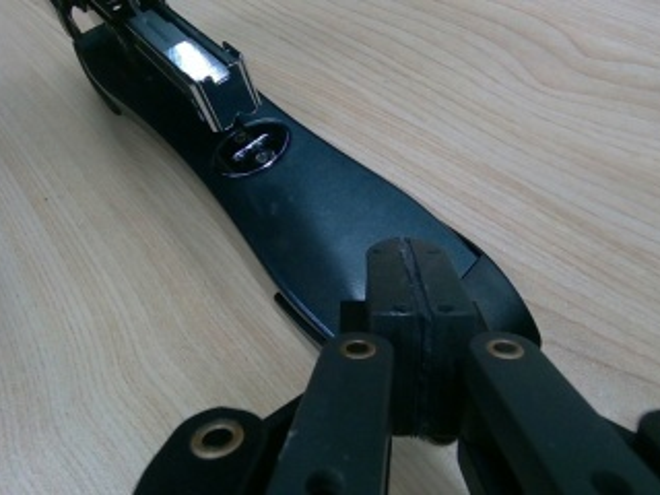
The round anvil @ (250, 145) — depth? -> About 15.3 cm from the camera.
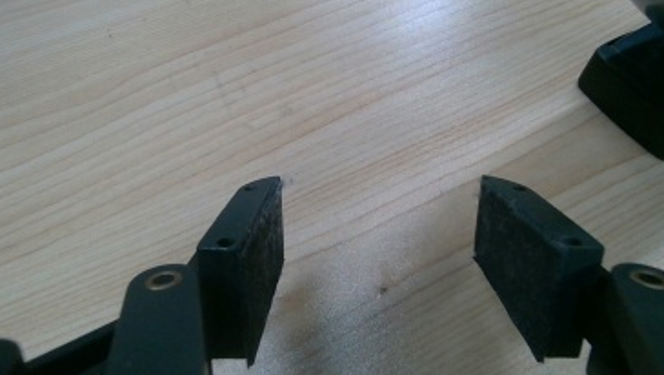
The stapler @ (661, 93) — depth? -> About 12.2 cm from the camera.
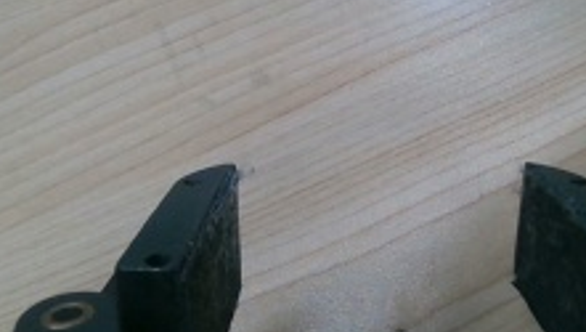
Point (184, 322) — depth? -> About 7.0 cm from the camera.
